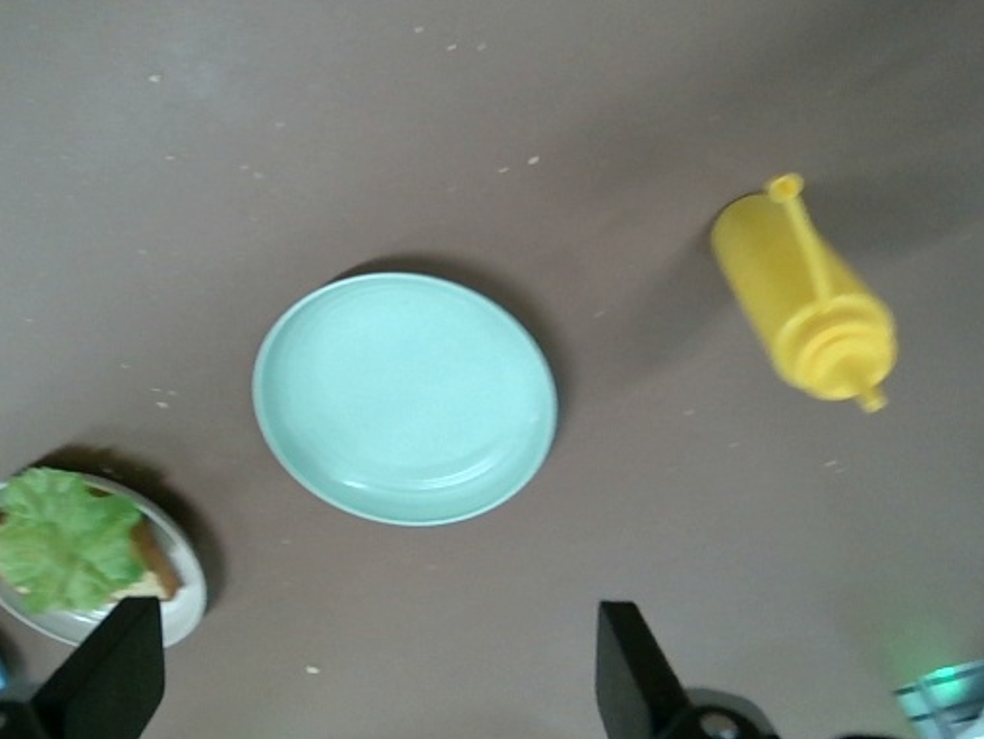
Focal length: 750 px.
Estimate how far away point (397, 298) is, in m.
0.476
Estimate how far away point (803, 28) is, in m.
0.381
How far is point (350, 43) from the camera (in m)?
0.411
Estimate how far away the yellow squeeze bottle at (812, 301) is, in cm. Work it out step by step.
Real size ≈ 4.7 cm
Opposite edges: (760, 336), (853, 274)
Size in the image = sqrt((853 - 760)^2 + (336 - 274)^2) = 112 px
Depth = focal length * real size / size in the image = 750 * 4.7 / 112 = 31.5 cm
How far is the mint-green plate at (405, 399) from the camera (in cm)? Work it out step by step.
Real size ≈ 20.1 cm
Opposite edges: (254, 399), (555, 399)
Size in the image = 555 - 254 = 301 px
Depth = focal length * real size / size in the image = 750 * 20.1 / 301 = 50.1 cm
